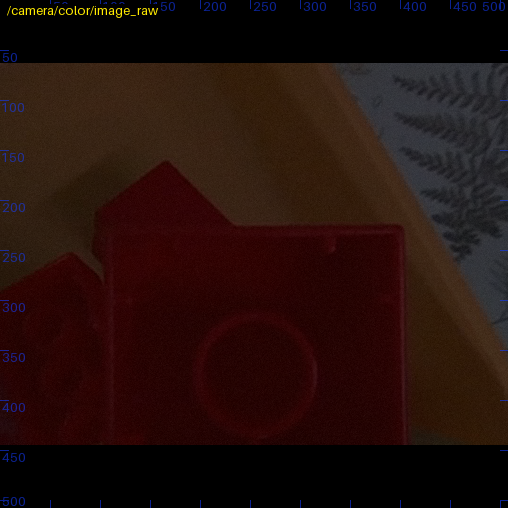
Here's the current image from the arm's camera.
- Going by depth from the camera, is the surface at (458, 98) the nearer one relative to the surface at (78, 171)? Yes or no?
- No
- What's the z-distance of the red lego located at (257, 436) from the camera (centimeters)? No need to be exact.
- 7 centimeters
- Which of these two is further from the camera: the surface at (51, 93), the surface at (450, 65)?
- The surface at (450, 65)
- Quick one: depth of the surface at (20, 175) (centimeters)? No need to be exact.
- 27 centimeters
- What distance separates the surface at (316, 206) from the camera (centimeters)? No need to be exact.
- 26 centimeters
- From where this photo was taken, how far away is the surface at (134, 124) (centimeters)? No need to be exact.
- 29 centimeters
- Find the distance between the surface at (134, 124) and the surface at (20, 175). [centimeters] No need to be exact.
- 5 centimeters
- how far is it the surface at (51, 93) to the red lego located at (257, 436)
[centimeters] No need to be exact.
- 24 centimeters
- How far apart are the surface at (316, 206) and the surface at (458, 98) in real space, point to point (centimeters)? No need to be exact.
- 11 centimeters
